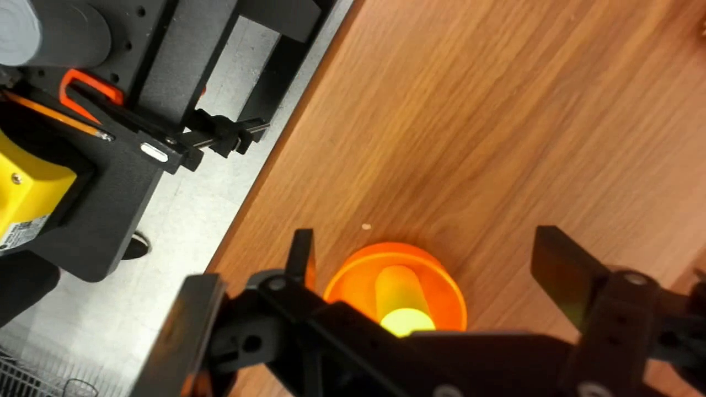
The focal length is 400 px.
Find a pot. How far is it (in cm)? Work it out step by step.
Position in the image: (353, 275)
Opposite edges: (345, 260), (466, 320)
Size in the image = sqrt((466 - 345)^2 + (320 - 260)^2) = 135 px
Physical size: about 8.5 cm
Depth = focal length * physical size / size in the image = 400 * 8.5 / 135 = 25.2 cm
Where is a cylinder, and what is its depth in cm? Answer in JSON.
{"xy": [403, 300], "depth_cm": 20.4}
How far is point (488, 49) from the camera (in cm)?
22.9
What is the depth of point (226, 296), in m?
0.111
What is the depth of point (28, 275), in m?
0.829
